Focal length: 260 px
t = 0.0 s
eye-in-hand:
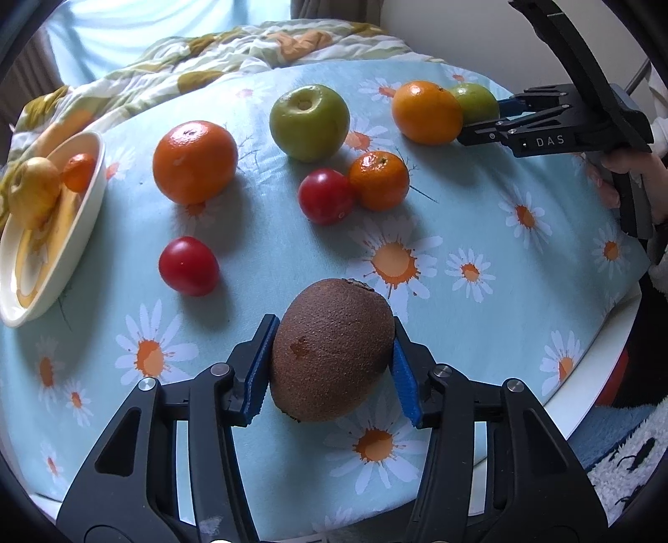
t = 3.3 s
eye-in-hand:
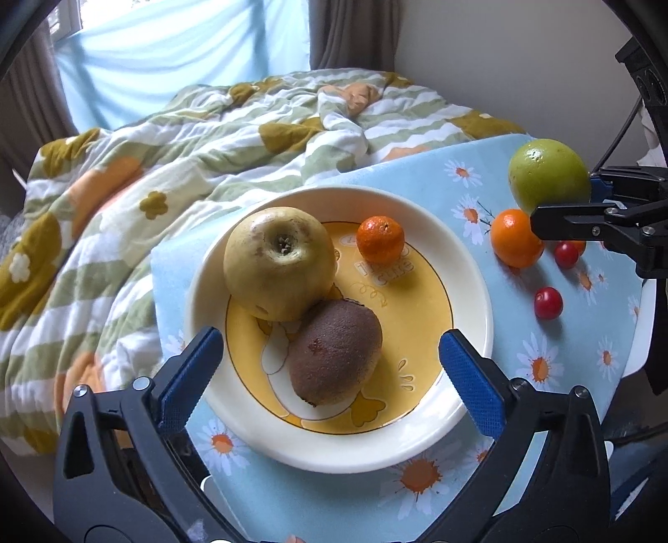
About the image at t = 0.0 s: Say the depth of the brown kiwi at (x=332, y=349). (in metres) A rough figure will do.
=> 0.09 metres
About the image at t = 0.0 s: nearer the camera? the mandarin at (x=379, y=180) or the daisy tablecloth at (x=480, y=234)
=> the mandarin
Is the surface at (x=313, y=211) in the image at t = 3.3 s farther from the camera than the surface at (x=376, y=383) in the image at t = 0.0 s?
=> yes
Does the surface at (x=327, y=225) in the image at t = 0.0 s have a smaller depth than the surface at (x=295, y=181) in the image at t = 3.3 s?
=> yes
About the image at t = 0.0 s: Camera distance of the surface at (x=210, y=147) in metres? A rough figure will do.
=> 0.12 metres
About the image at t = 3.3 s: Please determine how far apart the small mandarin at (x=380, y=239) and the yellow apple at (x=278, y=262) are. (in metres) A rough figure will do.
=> 0.08 metres
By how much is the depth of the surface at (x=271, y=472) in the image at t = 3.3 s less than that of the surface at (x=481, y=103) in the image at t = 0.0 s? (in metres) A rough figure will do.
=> 0.05 metres
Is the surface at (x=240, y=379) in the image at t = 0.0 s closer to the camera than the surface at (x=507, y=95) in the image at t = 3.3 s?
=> yes
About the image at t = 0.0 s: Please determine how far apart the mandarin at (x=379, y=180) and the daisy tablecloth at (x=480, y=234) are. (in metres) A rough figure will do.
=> 0.09 metres
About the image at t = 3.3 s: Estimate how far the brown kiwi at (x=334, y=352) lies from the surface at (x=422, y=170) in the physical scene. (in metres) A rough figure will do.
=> 0.24 metres
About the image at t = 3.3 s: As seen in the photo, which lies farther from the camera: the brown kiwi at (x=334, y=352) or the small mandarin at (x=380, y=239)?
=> the small mandarin
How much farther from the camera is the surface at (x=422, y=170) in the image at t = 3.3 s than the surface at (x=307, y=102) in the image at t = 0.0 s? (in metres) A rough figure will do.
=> 0.14 metres
